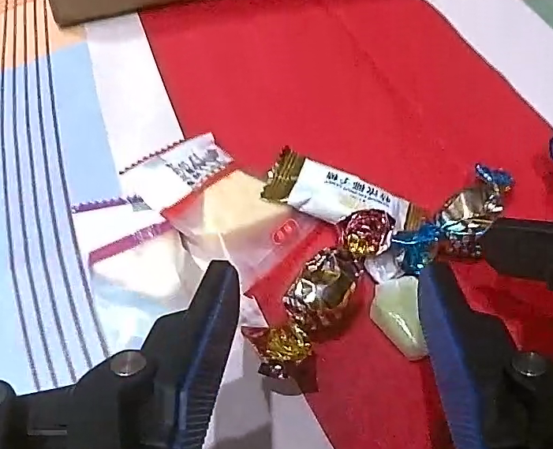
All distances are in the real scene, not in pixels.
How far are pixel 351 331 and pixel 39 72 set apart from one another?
0.616 ft

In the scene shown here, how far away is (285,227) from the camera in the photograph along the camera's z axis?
0.161 m

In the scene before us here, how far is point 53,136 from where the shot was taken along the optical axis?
0.192 meters

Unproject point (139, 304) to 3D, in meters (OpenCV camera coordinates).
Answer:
(-0.044, 0.026, 0.149)

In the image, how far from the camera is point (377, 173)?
0.186 metres

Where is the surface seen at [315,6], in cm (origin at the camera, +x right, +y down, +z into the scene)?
(2.0, -11.7, 24.3)

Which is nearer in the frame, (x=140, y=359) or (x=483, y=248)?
(x=140, y=359)

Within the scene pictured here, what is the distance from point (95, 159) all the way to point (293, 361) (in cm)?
11.3

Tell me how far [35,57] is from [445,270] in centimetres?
21.9

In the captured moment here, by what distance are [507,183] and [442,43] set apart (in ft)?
0.332

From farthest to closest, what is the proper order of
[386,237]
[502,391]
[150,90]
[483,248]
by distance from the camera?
[150,90]
[386,237]
[483,248]
[502,391]

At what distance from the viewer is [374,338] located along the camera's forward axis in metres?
0.151

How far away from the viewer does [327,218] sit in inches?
6.44

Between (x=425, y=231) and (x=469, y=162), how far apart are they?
0.055 meters

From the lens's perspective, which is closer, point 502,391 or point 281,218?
point 502,391

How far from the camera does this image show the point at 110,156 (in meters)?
0.188

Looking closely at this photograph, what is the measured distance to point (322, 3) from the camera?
0.807 ft

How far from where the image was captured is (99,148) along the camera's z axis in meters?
0.190

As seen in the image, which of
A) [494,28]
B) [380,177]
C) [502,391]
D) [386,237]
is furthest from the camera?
[494,28]

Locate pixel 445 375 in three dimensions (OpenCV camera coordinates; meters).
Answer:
(0.032, 0.031, 0.089)

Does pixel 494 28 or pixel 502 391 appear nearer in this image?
pixel 502 391

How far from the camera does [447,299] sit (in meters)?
0.099

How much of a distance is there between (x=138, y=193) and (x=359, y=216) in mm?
75
